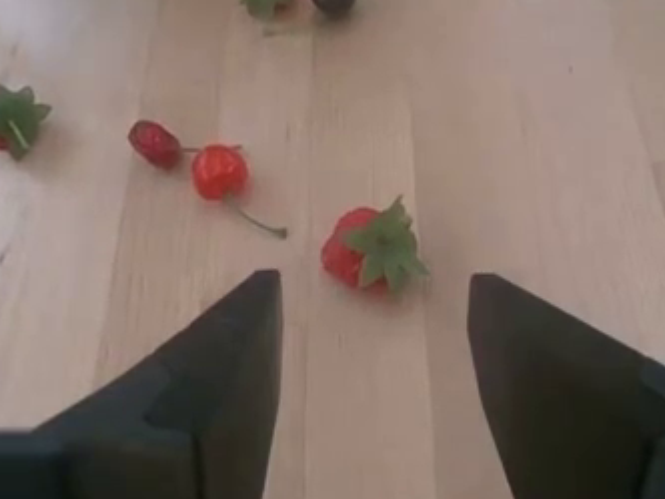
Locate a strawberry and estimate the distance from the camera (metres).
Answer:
(369, 247), 0.241 metres

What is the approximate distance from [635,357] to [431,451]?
16.6cm

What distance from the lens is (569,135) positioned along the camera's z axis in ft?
0.89

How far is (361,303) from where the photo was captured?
261mm

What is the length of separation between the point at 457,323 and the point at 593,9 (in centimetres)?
16.2

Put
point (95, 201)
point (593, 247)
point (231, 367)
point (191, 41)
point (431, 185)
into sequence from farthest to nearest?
1. point (191, 41)
2. point (95, 201)
3. point (431, 185)
4. point (593, 247)
5. point (231, 367)

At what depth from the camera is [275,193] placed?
0.961 feet

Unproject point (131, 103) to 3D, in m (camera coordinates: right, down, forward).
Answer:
(-0.107, -0.078, 0.338)

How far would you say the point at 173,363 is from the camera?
0.237 feet

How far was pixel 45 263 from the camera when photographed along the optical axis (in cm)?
30.7

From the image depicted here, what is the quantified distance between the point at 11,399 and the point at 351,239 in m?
0.17

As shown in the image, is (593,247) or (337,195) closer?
(593,247)

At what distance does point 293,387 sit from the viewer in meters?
0.25

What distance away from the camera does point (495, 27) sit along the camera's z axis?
0.30 meters

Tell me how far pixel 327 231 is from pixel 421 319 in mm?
56

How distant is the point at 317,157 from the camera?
0.969 ft

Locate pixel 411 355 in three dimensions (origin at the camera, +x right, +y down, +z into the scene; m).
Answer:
(0.029, 0.039, 0.248)

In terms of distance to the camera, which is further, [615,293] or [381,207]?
[381,207]
